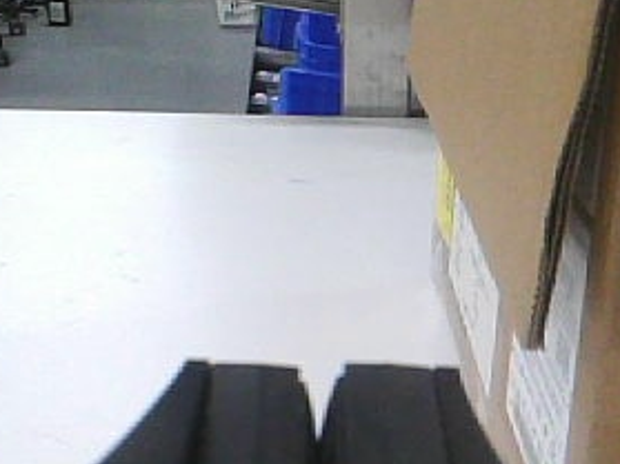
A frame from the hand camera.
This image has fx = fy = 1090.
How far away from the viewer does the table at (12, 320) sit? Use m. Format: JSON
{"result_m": 0.500}
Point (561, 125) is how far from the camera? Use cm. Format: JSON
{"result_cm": 25.7}
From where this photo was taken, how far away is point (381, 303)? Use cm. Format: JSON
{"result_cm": 52.6}
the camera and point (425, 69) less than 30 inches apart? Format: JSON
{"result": true}
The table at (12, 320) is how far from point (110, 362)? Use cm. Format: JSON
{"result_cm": 6.0}
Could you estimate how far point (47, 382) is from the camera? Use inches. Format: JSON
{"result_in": 17.9}
